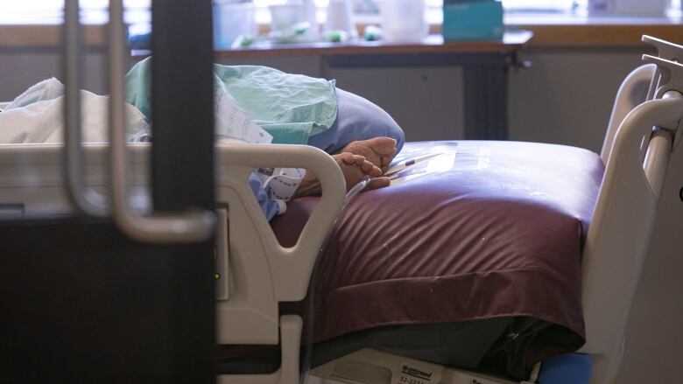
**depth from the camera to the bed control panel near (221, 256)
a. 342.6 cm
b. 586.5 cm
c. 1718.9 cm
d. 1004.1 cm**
a

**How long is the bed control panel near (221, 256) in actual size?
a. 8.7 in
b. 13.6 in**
a

